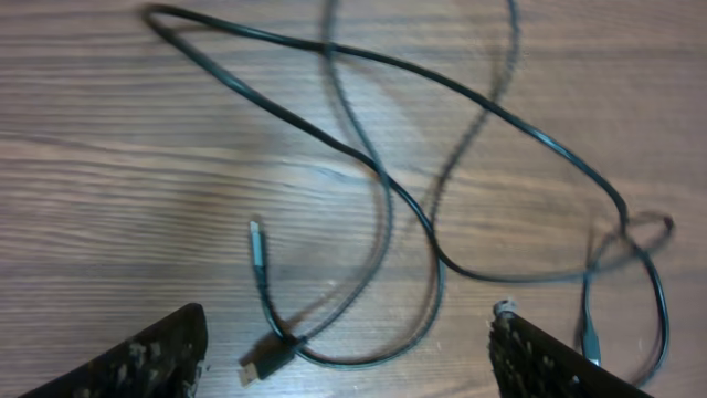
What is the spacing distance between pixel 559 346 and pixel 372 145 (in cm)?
19.0

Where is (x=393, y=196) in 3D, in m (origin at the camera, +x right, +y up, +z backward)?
(0.028, 0.003, -0.253)

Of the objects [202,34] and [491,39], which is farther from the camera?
[491,39]

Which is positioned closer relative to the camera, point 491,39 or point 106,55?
point 106,55

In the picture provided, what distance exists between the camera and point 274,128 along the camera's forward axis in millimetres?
232

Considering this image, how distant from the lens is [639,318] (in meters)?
0.313

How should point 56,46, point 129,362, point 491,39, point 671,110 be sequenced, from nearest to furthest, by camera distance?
point 129,362 < point 56,46 < point 491,39 < point 671,110

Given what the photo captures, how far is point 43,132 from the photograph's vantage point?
203 mm

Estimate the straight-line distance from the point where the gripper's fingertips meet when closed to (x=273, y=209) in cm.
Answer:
15.2

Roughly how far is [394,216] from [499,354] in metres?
0.166

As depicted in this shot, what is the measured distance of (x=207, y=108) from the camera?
0.727ft

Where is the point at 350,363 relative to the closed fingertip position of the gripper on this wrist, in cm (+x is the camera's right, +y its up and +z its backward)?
(-0.2, -8.2, -15.9)

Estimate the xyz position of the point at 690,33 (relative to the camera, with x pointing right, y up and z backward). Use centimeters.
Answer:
(28.6, 14.1, -30.3)

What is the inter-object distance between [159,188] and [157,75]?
68 millimetres

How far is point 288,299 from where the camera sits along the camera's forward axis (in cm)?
24.1

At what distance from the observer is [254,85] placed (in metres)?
0.227

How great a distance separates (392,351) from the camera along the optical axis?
0.858 feet

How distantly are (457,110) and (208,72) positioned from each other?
17.0 centimetres

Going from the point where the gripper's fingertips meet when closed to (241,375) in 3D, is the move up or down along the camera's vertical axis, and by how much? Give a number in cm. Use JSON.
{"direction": "down", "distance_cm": 8.3}

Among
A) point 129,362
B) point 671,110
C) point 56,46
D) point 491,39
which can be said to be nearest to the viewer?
point 129,362

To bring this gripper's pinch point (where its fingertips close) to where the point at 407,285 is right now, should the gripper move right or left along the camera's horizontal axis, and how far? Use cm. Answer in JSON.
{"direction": "right", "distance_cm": 3.9}

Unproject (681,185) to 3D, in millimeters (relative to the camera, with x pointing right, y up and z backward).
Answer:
(287, 13, -313)

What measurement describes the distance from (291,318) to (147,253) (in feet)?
0.327

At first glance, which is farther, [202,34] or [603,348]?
[603,348]

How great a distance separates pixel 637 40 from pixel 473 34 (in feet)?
0.494

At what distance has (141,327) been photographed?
222 mm

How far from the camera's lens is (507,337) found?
8.7 centimetres
